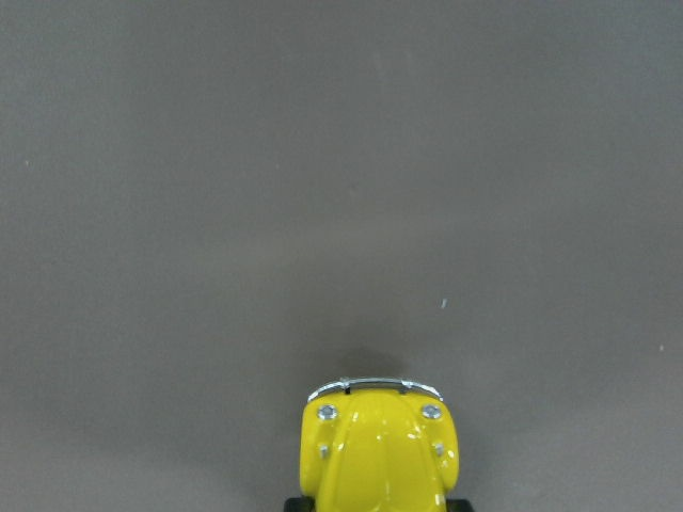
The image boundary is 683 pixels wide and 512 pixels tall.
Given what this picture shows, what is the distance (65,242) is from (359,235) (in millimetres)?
103

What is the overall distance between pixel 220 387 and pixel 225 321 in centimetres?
2.3

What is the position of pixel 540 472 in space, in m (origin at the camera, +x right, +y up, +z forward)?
(0.072, -0.077, 0.178)

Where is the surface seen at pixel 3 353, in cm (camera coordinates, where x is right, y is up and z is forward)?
(-11.4, -3.2, 16.6)

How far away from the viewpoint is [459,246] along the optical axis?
0.609ft

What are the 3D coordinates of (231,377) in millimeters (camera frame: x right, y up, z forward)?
(-38, -41, 172)

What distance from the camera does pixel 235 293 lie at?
0.176m

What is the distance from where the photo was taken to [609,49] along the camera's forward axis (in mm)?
202

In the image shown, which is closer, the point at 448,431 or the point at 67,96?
the point at 448,431

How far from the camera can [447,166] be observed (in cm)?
18.9

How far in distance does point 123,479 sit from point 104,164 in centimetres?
10.9

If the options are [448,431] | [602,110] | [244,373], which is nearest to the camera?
[448,431]

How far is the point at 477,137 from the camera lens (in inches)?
7.55

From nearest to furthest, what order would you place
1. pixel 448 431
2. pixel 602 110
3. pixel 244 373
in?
1. pixel 448 431
2. pixel 244 373
3. pixel 602 110

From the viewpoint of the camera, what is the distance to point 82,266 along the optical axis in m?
0.172

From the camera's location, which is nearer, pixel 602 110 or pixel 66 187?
pixel 66 187

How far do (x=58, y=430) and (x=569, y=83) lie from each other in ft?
0.749

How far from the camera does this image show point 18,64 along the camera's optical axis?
179 mm

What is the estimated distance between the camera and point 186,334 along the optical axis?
173 mm

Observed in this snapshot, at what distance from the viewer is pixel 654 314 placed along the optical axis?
0.190m

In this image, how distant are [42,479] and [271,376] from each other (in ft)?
0.268

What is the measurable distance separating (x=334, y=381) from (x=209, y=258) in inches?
2.45

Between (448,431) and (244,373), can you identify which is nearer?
(448,431)
